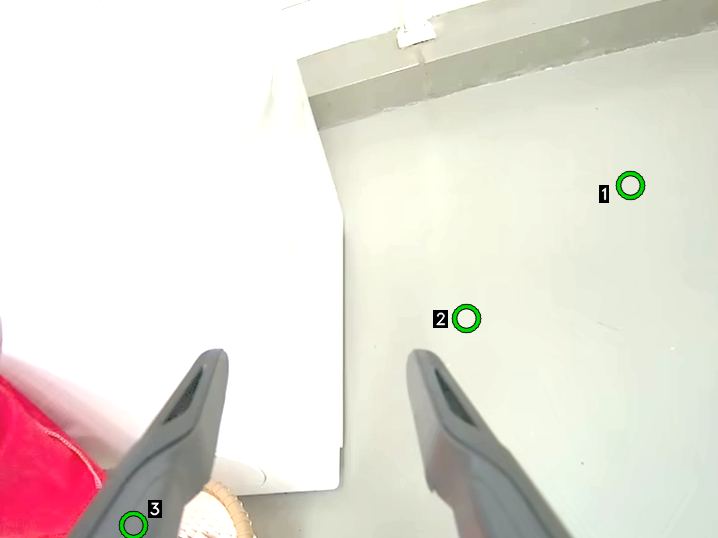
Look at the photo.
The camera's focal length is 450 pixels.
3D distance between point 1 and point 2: 0.322 m
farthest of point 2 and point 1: point 1
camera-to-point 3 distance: 0.058 m
